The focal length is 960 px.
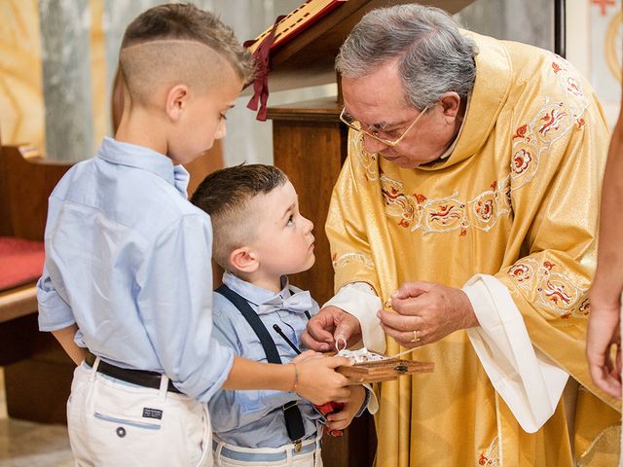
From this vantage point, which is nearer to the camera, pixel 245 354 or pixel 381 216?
pixel 245 354

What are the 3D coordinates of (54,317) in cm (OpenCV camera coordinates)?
(-59, 19, 219)

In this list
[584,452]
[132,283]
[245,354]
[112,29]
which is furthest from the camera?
[112,29]

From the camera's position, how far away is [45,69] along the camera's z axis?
17.2ft

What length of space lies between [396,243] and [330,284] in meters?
0.40

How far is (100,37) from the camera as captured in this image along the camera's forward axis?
5.19 m

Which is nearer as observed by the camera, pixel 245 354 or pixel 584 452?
pixel 245 354

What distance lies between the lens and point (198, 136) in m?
1.93

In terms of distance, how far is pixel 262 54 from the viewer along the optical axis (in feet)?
9.36

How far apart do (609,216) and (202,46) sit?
856mm

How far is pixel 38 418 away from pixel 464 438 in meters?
2.45

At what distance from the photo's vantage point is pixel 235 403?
2277mm

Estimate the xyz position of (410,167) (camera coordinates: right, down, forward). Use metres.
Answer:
(0.28, -0.19, 2.71)

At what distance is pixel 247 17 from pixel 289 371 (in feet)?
11.2

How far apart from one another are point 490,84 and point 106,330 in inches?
48.5

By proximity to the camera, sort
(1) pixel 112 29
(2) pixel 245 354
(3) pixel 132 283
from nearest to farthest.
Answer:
1. (3) pixel 132 283
2. (2) pixel 245 354
3. (1) pixel 112 29

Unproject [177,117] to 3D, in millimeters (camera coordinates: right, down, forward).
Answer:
(-266, -231, 1896)

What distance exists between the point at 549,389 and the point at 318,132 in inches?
43.7

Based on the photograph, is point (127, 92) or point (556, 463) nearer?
point (127, 92)

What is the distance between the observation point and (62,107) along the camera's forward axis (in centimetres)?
529

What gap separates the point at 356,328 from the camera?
2592 millimetres

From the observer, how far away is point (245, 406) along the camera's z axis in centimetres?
228

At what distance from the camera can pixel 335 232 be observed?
9.45 ft
